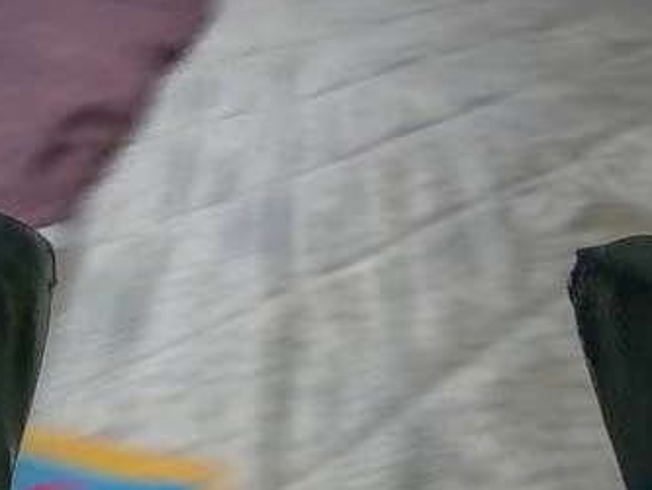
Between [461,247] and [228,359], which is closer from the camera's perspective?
[228,359]

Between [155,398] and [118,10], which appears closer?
[155,398]

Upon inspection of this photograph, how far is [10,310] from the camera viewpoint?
83mm

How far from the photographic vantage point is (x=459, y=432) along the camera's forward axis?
0.388 metres

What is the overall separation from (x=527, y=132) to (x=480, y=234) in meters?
0.182

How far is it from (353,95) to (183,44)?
0.556 feet

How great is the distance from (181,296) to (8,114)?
19.7cm

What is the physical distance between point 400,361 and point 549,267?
146mm

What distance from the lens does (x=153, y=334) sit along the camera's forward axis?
1.350 feet

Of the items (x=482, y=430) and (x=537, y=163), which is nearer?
(x=482, y=430)

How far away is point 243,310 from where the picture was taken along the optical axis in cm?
43.9

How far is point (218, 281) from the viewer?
0.457 metres

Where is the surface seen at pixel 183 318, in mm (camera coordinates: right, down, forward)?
(-77, 39, 425)

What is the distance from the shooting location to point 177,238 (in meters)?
0.486

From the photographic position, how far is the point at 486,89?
29.76 inches

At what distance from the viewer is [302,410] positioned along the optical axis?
1.259 ft

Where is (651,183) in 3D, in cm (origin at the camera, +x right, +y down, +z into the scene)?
(24.8, -4.8, 63.3)

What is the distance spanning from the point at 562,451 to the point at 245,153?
309 mm

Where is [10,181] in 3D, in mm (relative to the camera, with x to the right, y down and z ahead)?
(-184, -37, 450)

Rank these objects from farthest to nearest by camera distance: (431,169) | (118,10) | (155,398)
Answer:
1. (118,10)
2. (431,169)
3. (155,398)

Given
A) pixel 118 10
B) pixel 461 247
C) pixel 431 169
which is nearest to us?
pixel 461 247

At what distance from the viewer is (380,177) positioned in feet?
1.920
